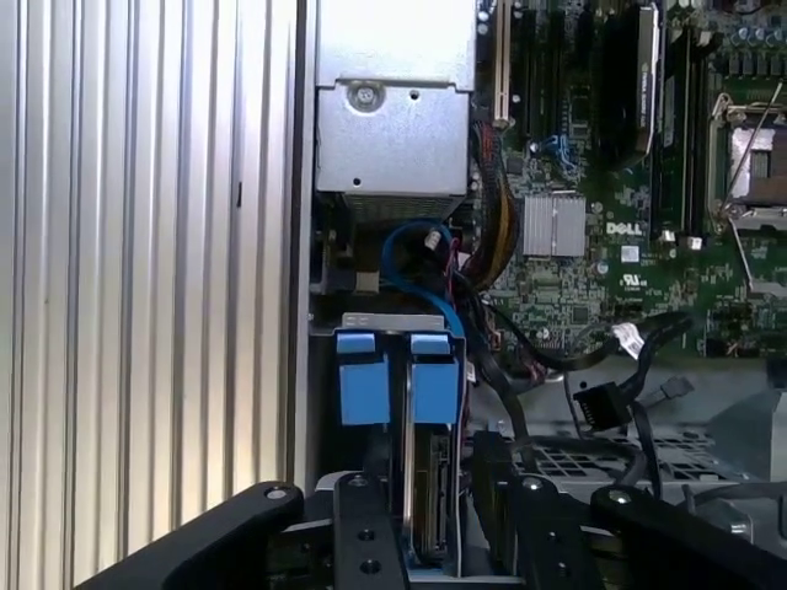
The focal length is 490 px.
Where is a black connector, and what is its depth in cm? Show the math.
Pixel: (603, 402)
Opposite edges: (583, 413), (626, 400)
Span in the image = sqrt((626 - 583)**2 + (413 - 400)**2) = 45 px
Real span ~ 1.5 cm
Distance from the camera = focal length * real span / span in the image = 490 * 1.5 / 45 = 16.3 cm
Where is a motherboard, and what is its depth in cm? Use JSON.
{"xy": [673, 228], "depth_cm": 32.5}
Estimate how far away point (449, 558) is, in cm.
21.8
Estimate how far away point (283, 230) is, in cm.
36.9
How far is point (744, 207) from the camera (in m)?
0.35
